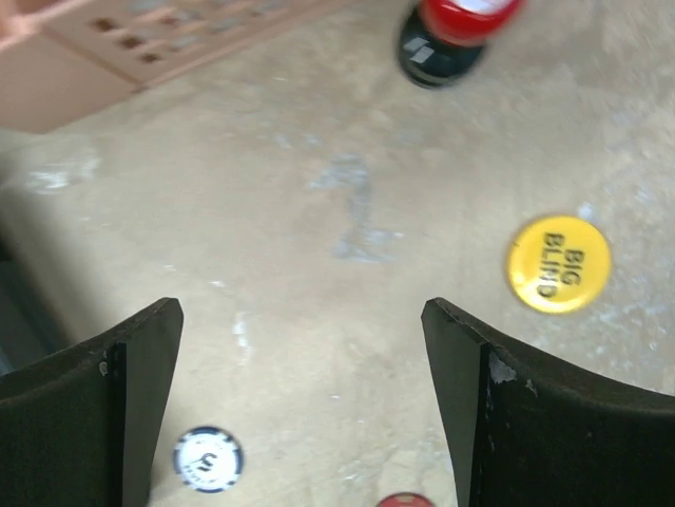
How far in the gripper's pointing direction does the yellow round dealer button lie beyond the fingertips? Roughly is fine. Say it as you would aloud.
six centimetres
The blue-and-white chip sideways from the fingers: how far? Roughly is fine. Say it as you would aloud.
six centimetres left
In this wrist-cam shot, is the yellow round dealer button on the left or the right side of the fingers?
right
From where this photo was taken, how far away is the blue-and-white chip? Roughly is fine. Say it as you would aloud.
twenty-six centimetres
